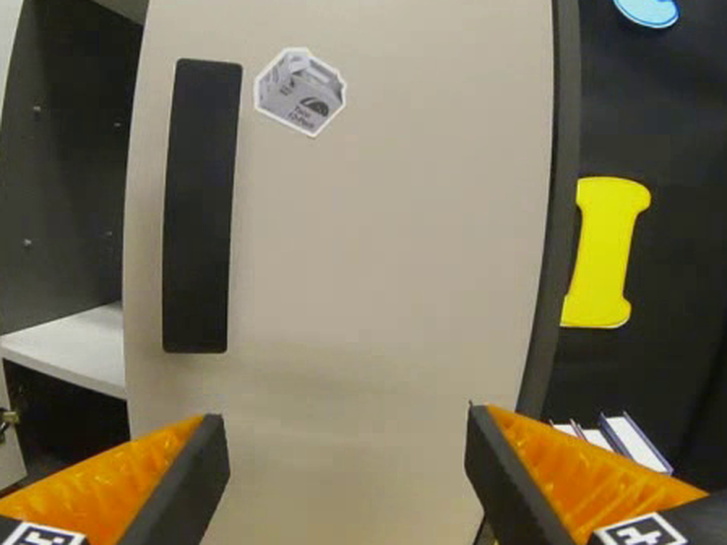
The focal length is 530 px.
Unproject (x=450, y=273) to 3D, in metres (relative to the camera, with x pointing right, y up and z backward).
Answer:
(0.054, -0.002, -0.321)

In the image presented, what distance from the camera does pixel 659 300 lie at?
3.056 feet

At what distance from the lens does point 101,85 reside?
53.2cm

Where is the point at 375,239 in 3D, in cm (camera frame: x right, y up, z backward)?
(0.8, 2.3, -31.6)

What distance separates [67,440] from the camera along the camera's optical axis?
0.567 metres

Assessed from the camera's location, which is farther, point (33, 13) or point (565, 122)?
point (33, 13)

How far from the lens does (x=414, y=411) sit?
342 millimetres

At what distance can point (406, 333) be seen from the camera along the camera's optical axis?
33.0 centimetres

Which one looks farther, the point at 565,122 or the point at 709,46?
the point at 709,46

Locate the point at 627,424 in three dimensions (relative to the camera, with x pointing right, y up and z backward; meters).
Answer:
(0.349, -0.244, -0.607)

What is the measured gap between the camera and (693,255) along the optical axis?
89.5 centimetres

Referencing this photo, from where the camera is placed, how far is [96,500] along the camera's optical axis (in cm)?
9.6

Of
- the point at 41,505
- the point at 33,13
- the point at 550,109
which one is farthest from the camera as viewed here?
the point at 33,13

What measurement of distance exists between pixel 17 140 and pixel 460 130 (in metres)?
0.426

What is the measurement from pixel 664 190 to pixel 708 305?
0.976 feet

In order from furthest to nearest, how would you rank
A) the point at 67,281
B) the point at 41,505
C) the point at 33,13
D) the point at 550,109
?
the point at 67,281, the point at 33,13, the point at 550,109, the point at 41,505

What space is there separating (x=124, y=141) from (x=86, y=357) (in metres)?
0.333

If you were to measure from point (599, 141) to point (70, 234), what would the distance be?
2.919ft

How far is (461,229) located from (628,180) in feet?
2.432

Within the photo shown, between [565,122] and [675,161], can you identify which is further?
[675,161]

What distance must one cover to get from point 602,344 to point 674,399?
0.837 feet

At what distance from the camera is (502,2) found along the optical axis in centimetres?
28.4

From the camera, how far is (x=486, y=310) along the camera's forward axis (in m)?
0.326
